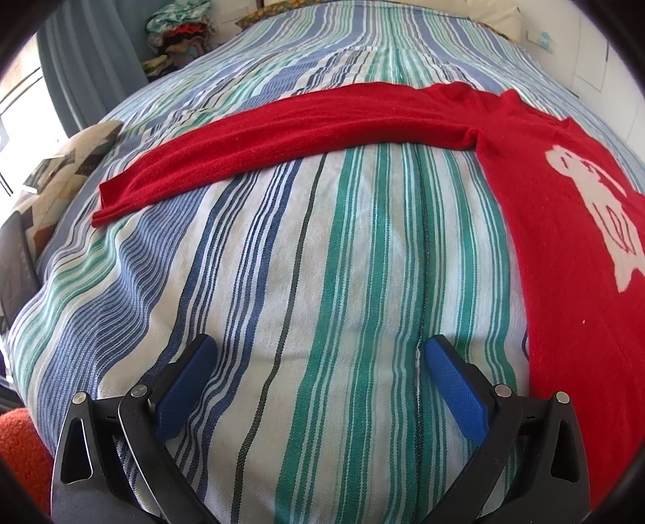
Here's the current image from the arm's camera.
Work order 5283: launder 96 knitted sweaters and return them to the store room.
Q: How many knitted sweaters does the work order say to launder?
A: 96 sweaters
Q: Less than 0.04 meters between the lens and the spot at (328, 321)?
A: No.
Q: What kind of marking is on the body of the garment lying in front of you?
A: It has a white animal-like figure on it.
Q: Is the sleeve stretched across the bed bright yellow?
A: No, the sleeve stretched across the bed is red.
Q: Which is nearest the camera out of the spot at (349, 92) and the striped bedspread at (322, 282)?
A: striped bedspread at (322, 282)
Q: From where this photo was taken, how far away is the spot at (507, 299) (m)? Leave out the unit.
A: 0.089
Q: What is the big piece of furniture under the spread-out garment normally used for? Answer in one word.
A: Sleeping
